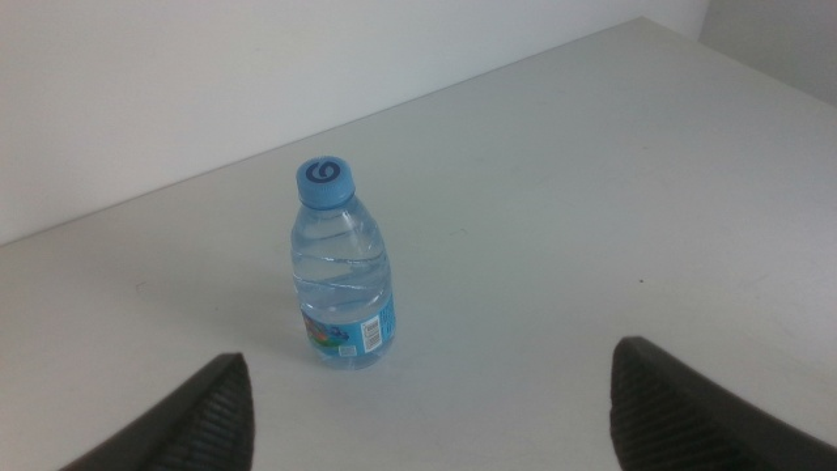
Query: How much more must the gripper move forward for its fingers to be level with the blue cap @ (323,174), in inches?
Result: 8.8 inches.
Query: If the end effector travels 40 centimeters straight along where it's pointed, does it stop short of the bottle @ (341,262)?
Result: nope
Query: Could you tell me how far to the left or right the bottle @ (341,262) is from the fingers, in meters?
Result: It comes to 0.050 meters to the left.
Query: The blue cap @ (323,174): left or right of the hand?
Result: I'd say left.
